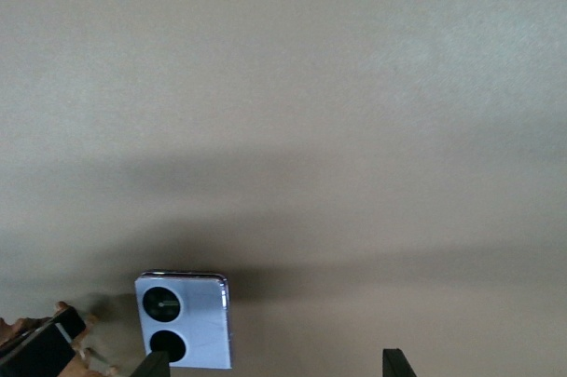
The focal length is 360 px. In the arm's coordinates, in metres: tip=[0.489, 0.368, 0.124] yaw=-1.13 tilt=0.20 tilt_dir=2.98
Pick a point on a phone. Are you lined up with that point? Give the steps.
Phone: pixel (183, 306)
Going straight down, the gripper lands at: (303, 256)
Gap right in the picture ≈ -0.094 m
Gap up in the picture ≈ -0.038 m
Picture right, in the arm's axes = (cos(yaw), sin(yaw)) = (cos(-1.13), sin(-1.13)) = (0.427, -0.904)
Picture up, in the arm's axes = (-sin(yaw), cos(yaw)) = (0.904, 0.427)
Move = gap right · picture right + gap up · picture up = -0.094 · (0.427, -0.904) + (-0.038) · (0.904, 0.427) = (-0.074, 0.069) m
Goal = tip + move = (0.489, 0.368) + (-0.074, 0.069) = (0.415, 0.437) m
Distance to move = √((-0.074)² + 0.069²) = 0.101 m
Lined up (within 0.02 m)? 0.101 ≥ 0.02, so no
